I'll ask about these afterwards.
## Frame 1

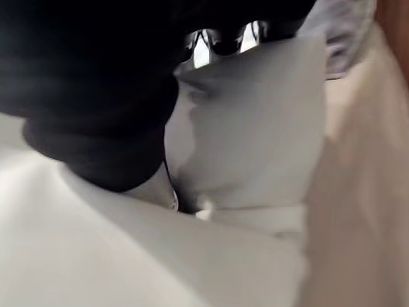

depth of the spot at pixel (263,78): 11.8cm
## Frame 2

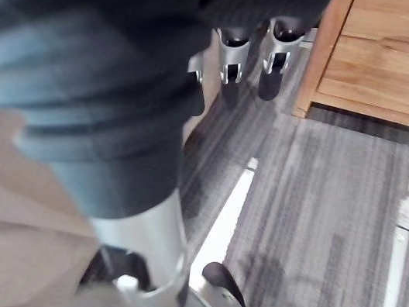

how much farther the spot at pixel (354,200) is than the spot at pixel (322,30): 10.5cm
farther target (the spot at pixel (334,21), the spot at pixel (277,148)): The spot at pixel (277,148)
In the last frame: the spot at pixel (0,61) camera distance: 6.9cm
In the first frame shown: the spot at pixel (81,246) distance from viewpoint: 9.8cm
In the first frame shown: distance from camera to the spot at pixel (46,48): 5.0cm
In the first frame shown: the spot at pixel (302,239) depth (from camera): 12.3cm
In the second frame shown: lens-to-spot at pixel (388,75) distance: 67.2cm
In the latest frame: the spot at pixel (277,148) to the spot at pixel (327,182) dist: 18.0cm
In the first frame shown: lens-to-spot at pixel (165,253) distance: 9.8cm
